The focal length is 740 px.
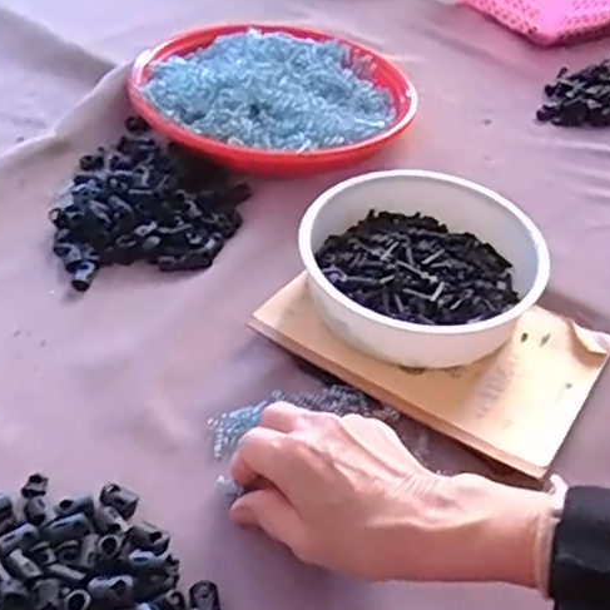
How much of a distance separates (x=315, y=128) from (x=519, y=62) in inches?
13.51

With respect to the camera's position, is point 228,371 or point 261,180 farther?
point 261,180

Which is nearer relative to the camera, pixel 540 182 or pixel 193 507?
pixel 193 507

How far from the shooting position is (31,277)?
1.720ft

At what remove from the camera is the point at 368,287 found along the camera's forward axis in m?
0.49

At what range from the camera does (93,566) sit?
361 mm

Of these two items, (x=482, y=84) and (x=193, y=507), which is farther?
(x=482, y=84)

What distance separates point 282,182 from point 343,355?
0.644 feet

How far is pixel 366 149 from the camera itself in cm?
61.7

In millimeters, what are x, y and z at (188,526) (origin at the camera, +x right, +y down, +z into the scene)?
(-61, 117, 390)

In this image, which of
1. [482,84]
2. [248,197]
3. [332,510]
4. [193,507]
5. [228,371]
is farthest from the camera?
[482,84]

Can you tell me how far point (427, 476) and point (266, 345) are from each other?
16.4cm

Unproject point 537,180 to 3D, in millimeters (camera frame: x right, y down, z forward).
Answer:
(204, -109, 647)

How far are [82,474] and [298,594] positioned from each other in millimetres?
135

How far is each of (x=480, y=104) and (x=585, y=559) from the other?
546mm

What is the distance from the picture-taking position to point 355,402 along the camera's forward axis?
458 mm

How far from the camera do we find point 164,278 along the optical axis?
53.2 cm

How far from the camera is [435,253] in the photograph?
527 mm

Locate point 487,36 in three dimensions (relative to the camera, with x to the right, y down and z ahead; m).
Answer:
(0.218, -0.319, 0.879)

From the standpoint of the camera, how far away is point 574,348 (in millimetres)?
501

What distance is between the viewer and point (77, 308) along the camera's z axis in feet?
1.65

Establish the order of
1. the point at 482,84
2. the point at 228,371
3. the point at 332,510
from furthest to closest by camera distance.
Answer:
the point at 482,84 > the point at 228,371 > the point at 332,510

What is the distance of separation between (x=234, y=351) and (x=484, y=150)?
329 mm
